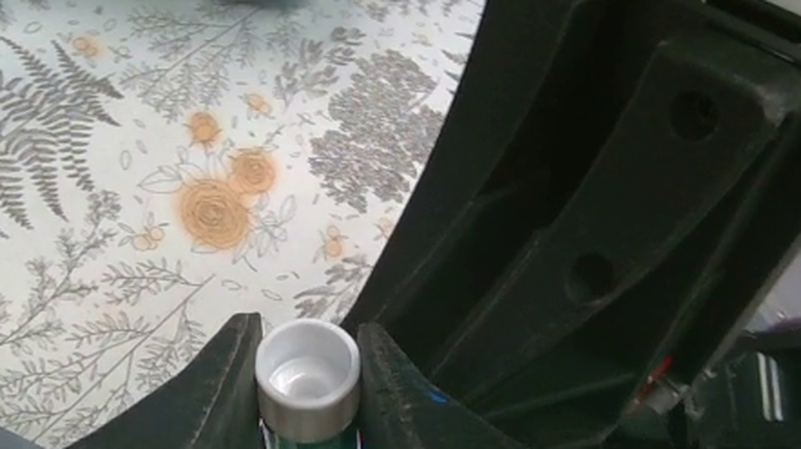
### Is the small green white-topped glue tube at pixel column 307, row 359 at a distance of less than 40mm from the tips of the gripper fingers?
yes

